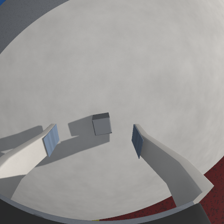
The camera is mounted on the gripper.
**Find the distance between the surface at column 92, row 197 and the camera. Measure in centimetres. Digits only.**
20.2

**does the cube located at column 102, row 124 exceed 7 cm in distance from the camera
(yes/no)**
yes

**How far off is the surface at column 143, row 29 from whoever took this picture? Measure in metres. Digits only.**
0.115

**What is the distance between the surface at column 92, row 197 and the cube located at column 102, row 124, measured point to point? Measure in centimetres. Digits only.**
20.0

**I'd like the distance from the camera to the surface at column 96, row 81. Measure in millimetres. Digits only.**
131

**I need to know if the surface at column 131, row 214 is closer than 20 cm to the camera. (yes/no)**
no

